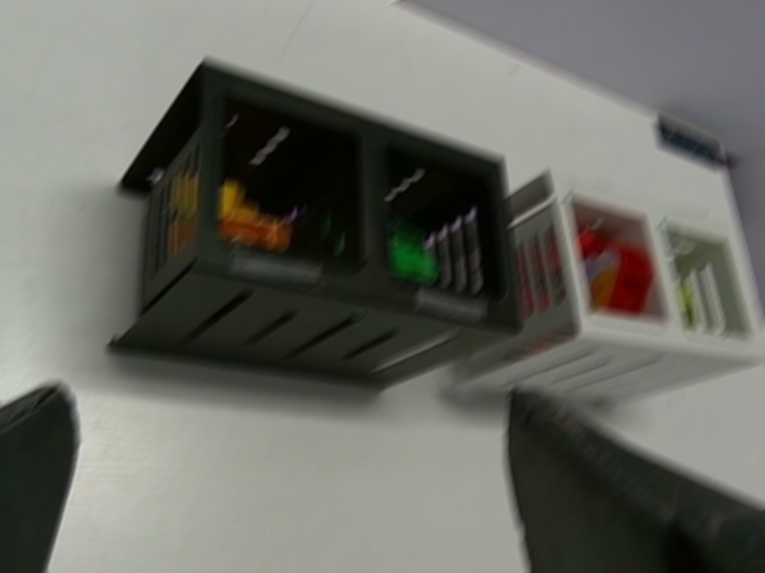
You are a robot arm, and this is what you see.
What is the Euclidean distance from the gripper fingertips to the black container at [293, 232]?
30.8 centimeters
